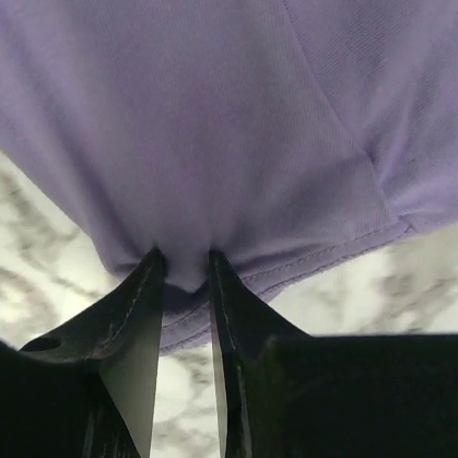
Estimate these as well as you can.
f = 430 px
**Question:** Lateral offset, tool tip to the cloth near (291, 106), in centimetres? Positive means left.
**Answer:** -3.0

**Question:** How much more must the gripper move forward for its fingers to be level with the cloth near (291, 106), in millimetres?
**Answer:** 14

